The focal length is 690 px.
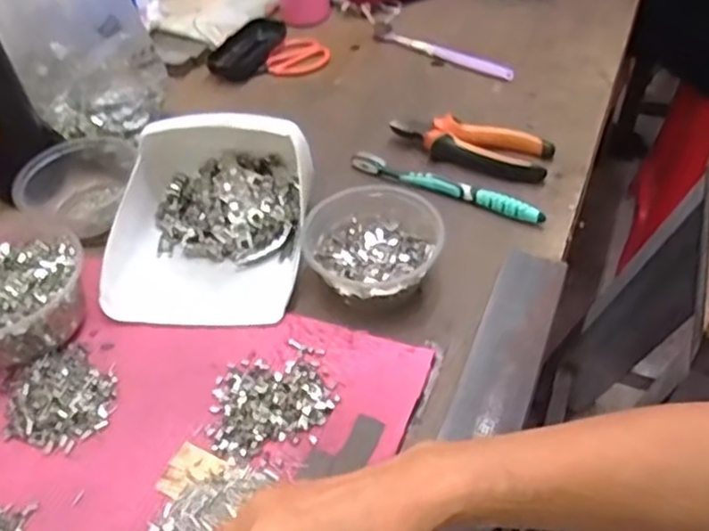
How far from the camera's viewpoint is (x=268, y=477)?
0.435 metres

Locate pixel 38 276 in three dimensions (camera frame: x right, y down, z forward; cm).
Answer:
(-22.3, 0.8, 49.1)

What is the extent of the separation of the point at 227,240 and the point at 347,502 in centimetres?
29.2

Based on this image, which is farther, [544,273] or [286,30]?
[286,30]

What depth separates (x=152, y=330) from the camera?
0.522 m

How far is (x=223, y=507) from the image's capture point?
423 mm

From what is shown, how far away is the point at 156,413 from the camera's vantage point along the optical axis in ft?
1.551

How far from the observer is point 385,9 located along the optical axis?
33.95 inches

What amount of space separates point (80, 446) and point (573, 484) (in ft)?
1.022

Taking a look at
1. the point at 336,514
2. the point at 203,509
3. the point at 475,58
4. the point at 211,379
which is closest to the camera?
the point at 336,514

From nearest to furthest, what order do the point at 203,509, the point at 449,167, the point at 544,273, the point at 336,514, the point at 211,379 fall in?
the point at 336,514
the point at 203,509
the point at 211,379
the point at 544,273
the point at 449,167

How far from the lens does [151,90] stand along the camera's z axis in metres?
0.685

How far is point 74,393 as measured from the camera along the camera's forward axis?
18.73 inches

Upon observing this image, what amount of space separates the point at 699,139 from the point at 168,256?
4.094 feet

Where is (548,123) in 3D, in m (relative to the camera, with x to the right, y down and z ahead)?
(0.193, -0.142, 0.692)

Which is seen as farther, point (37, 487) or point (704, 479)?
point (37, 487)

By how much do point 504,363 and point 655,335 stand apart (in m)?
0.559

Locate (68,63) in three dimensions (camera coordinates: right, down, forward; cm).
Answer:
(-29.2, -20.6, 70.9)

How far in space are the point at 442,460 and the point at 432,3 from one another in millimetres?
677

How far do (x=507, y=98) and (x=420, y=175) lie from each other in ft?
0.559

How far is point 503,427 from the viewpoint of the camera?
46.0 centimetres

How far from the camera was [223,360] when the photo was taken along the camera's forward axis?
1.630 feet

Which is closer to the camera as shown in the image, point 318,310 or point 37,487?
point 37,487
